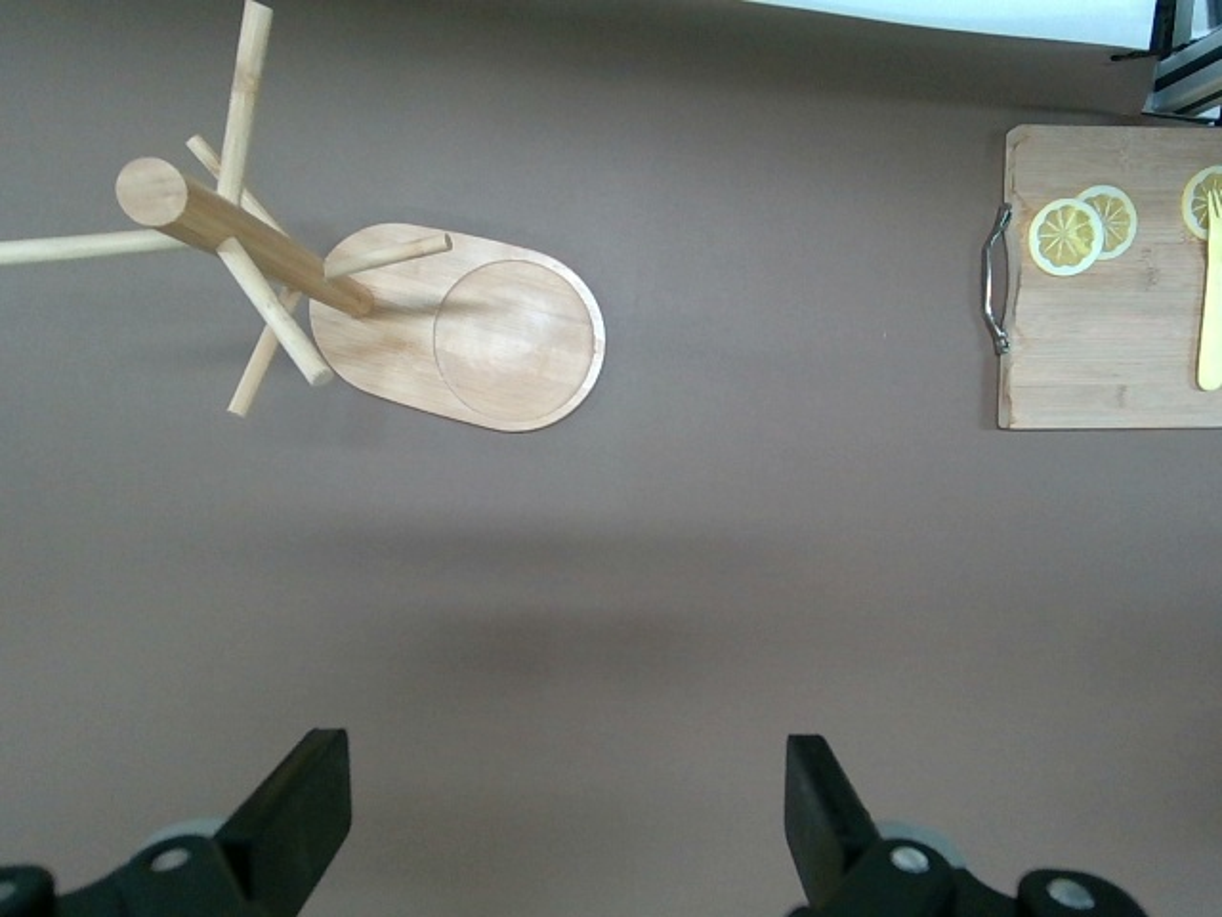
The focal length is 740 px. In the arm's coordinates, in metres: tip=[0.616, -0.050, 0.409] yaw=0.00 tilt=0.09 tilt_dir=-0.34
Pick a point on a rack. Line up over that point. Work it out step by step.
Rack: at (480, 325)
Going straight down, the gripper lands at: (558, 484)
Error right in the image ≈ -0.055 m
Error up in the image ≈ 0.122 m
Image right, in the arm's axes = (cos(yaw), sin(yaw)) = (cos(0.00), sin(0.00)) = (1.000, 0.000)
Image up, in the arm's axes = (-sin(yaw), cos(yaw)) = (0.000, 1.000)
Move = error right × image right + error up × image up = -0.055 × (1.000, 0.000) + 0.122 × (0.000, 1.000) = (-0.055, 0.122) m
Target = tip + move = (0.616, -0.050) + (-0.055, 0.122) = (0.561, 0.072) m
Distance to move = √((-0.055)² + 0.122²) = 0.134 m
Lined up already (within 0.02 m)? 0.134 ≥ 0.02, so no
